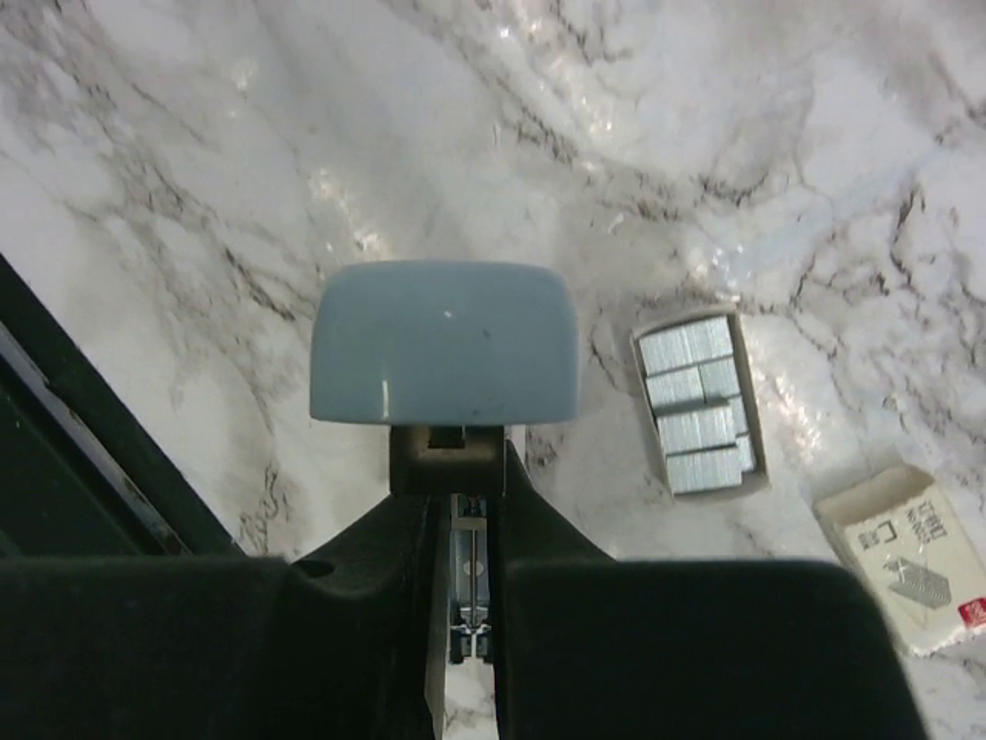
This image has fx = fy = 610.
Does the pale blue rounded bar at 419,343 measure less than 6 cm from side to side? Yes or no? Yes.
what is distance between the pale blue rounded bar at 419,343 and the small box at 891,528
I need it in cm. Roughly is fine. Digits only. 16
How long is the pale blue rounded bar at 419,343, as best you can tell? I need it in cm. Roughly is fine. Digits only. 4
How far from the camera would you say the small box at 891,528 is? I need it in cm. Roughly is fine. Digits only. 18
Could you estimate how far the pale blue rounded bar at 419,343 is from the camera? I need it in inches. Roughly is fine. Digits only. 4
